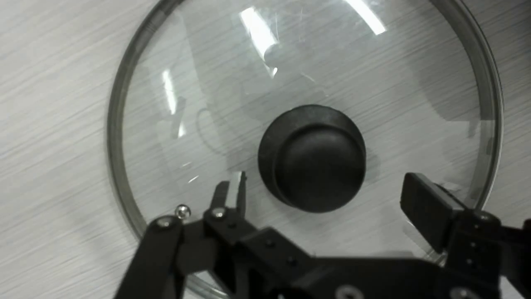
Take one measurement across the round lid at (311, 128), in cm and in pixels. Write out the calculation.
Real span ~ 26.0 cm
Endpoints: (108, 128), (501, 128)
Apparent span = 501 - 108 = 393 px
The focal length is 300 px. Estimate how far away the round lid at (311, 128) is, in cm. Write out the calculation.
Distance = focal length * real span / apparent span = 300 * 26.0 / 393 = 19.8 cm
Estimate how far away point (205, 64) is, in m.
0.205
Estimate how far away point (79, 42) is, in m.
0.196
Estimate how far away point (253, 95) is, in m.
0.207
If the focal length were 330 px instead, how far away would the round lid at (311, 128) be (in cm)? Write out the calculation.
Distance = focal length * real span / apparent span = 330 * 26.0 / 393 = 21.8 cm
